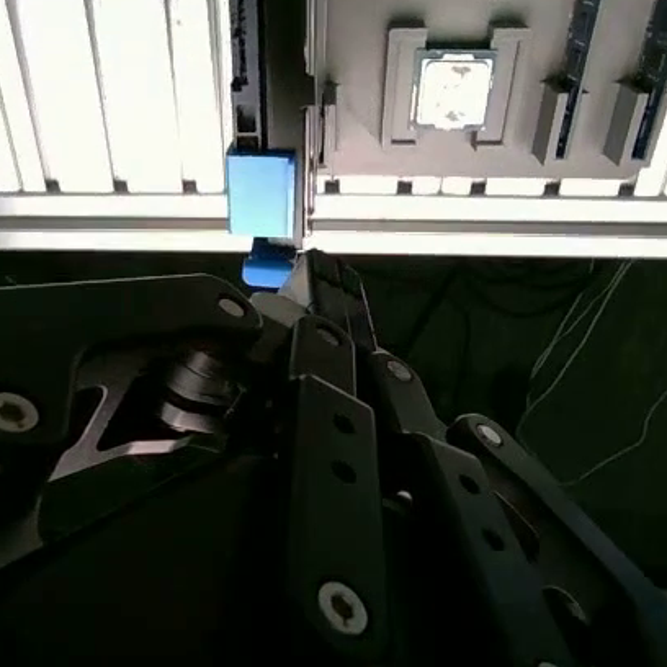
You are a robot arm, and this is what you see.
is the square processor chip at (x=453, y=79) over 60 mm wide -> No
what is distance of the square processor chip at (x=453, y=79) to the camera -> ~305 mm
